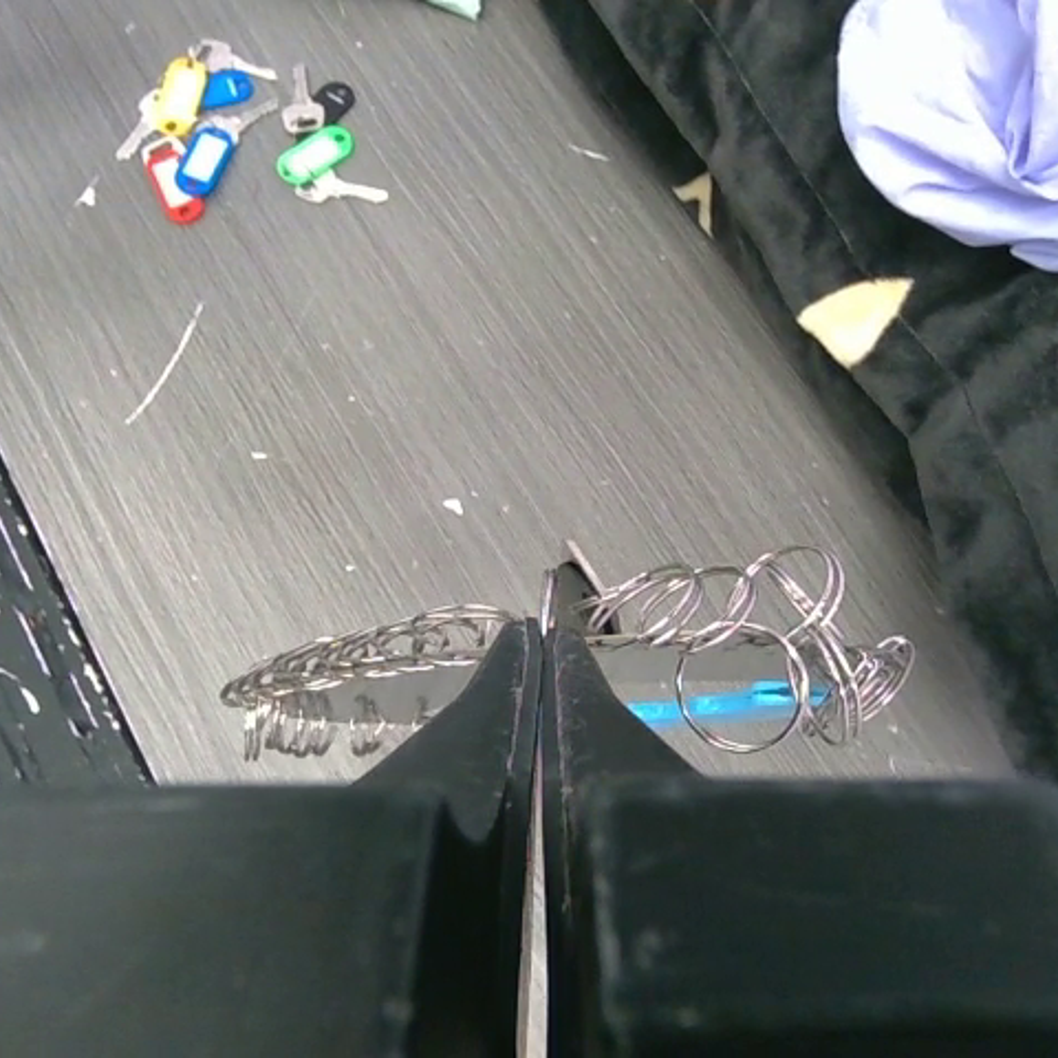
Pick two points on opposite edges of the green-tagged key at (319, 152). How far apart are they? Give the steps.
True size: about 5.0 cm
Edges: (280, 176), (350, 134)
Size in pixels = sqrt((350 - 280)^2 + (176 - 134)^2) = 82 px
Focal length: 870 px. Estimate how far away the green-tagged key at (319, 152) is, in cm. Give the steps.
Distance from the camera = focal length * true size / size in pixels = 870 * 5.0 / 82 = 53.0 cm
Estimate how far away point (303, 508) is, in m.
0.454
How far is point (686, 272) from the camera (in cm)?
51.3
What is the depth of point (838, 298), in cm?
38.7
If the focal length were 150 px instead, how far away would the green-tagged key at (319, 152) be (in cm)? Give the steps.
Distance from the camera = focal length * true size / size in pixels = 150 * 5.0 / 82 = 9.1 cm
